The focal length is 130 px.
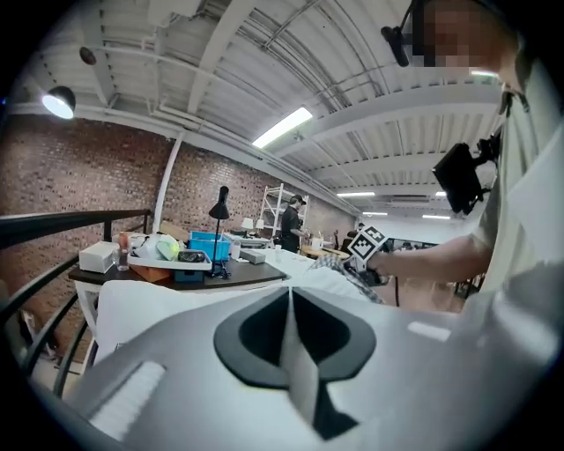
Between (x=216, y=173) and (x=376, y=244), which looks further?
(x=216, y=173)

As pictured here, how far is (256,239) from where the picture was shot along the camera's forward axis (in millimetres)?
2488

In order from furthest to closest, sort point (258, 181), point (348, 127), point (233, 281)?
point (258, 181) → point (348, 127) → point (233, 281)

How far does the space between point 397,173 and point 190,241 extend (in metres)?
4.51

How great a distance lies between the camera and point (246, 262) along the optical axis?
99.3cm

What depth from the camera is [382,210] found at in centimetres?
515.2

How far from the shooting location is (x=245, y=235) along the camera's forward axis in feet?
7.50

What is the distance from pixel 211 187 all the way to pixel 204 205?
40.3cm

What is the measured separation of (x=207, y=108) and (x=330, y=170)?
3282mm

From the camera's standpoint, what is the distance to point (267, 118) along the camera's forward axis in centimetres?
205.6

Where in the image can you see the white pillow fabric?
(159, 313)

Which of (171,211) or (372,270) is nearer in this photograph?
(372,270)

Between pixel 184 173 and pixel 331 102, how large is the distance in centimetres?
277.7

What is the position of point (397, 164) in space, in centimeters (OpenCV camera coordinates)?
(248.4, -129.2, 229.2)

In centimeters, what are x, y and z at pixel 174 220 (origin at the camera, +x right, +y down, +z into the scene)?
(-204.4, -3.5, 203.3)

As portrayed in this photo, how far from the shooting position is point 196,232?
1087 millimetres

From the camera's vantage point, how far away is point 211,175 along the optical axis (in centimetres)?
242.6

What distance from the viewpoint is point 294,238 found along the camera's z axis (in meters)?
2.01
